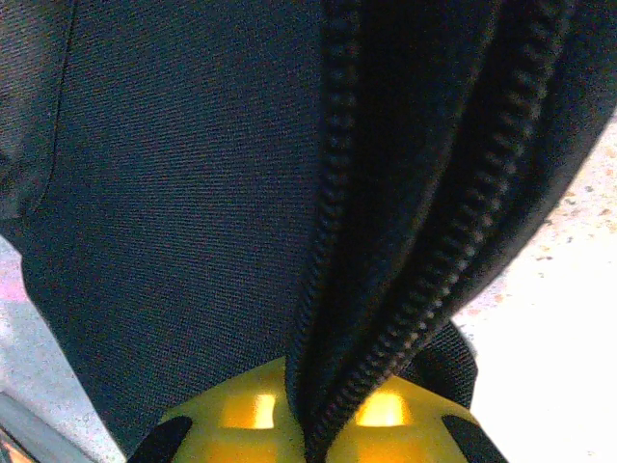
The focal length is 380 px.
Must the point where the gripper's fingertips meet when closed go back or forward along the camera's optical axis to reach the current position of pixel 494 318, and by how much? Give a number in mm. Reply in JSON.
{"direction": "forward", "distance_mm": 25}

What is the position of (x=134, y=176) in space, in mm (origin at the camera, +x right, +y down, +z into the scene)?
(-82, -28, 177)

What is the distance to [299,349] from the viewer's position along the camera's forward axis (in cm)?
7.6

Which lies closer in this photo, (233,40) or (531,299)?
(531,299)

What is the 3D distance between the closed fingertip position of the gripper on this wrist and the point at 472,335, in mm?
60

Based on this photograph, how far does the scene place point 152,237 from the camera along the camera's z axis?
0.17 meters

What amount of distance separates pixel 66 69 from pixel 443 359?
8.67 inches

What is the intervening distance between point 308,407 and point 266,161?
94mm

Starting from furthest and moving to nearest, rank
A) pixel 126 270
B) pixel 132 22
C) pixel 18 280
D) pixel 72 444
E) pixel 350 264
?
pixel 72 444, pixel 18 280, pixel 126 270, pixel 132 22, pixel 350 264

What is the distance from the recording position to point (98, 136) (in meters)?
0.19

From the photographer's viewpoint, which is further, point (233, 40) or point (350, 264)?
point (233, 40)

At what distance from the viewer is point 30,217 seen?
22.9 cm

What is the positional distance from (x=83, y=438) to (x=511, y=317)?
1.113ft

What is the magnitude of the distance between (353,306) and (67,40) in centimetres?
20.3

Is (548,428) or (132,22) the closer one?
(548,428)

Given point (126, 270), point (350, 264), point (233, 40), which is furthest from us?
point (126, 270)

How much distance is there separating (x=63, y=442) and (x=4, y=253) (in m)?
0.17

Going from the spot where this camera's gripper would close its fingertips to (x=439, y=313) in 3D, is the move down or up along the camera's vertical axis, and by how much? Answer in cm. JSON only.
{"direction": "up", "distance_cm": 2.1}

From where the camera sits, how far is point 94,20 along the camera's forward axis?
172mm

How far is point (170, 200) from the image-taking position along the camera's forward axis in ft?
0.55

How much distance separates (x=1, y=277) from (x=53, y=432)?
14.3 centimetres

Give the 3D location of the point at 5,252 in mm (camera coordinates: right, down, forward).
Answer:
(-231, 13, 283)

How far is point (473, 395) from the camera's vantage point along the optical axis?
127 mm

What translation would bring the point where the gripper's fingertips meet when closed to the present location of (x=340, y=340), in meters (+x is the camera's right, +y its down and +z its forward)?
(0.004, -0.015, -0.023)

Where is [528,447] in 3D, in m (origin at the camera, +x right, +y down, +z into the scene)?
(0.072, 0.070, 0.123)

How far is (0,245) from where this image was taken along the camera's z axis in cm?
28.3

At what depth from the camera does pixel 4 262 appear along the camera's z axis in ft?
0.95
